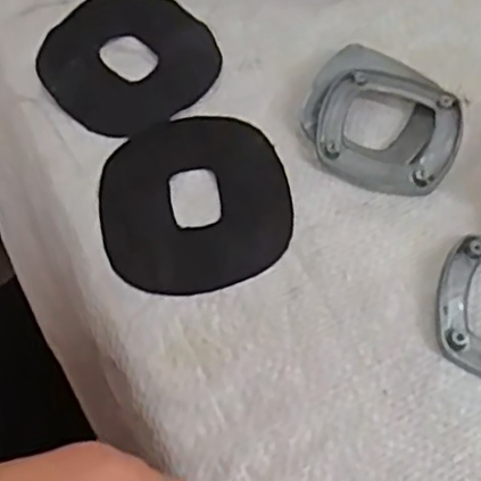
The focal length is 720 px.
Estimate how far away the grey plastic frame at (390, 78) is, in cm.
32.4
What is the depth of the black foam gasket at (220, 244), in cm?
30.4
